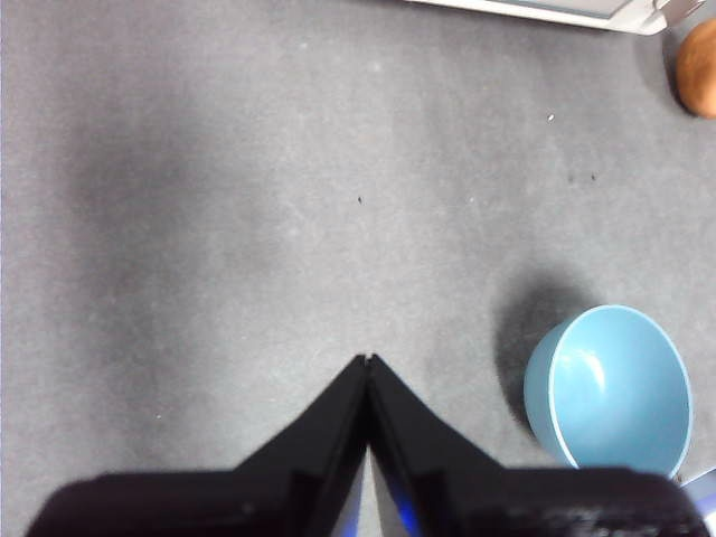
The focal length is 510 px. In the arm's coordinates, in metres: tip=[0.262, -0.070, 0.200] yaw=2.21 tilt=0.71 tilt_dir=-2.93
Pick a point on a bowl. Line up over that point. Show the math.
Bowl: at (610, 389)
Where the gripper would land: (259, 404)
Offset right in the image ≈ 0.251 m
Offset up in the image ≈ 0.010 m
Image right, in the arm's axes = (cos(yaw), sin(yaw)) = (cos(2.21), sin(2.21)) = (-0.597, 0.803)
Image up, in the arm's axes = (-sin(yaw), cos(yaw)) = (-0.803, -0.597)
Move = offset right × image right + offset up × image up = 0.251 × (-0.597, 0.803) + 0.010 × (-0.803, -0.597) = (-0.158, 0.196) m
Target = tip + move = (0.262, -0.070) + (-0.158, 0.196) = (0.104, 0.126) m
Distance to move = √((-0.158)² + 0.196²) = 0.252 m
Lined up to begin with (within 0.02 m)? 0.252 ≥ 0.02, so no
